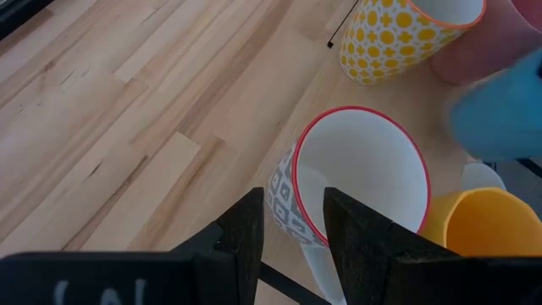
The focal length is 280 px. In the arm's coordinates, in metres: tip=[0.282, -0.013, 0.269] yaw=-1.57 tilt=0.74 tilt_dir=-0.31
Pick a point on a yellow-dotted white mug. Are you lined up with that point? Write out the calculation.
Yellow-dotted white mug: pixel (398, 35)
Spot straight below the gripper: (224, 238)
Gap right in the image: about 0.107 m
Gap up in the image: about 0.150 m
Image right, in the arm's axes = (cos(yaw), sin(yaw)) = (cos(-1.57), sin(-1.57)) = (0.001, -1.000)
Image up, in the arm's axes = (-sin(yaw), cos(yaw)) = (1.000, 0.001)
Move = gap right * image right + gap up * image up = 0.107 * (0.001, -1.000) + 0.150 * (1.000, 0.001) = (0.150, -0.107) m
Target = tip + move = (0.282, -0.013) + (0.150, -0.107) = (0.432, -0.120) m
Length of the move = sqrt(0.150^2 + (-0.107)^2) = 0.184 m
Lined up (within 0.02 m)? 0.184 >= 0.02, so no
